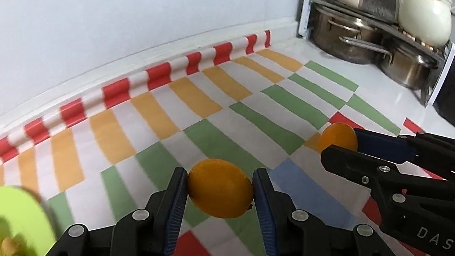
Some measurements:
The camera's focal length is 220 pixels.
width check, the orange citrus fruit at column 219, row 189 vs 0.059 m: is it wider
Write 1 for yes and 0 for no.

0

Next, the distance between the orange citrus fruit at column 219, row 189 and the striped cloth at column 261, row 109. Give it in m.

0.23 m

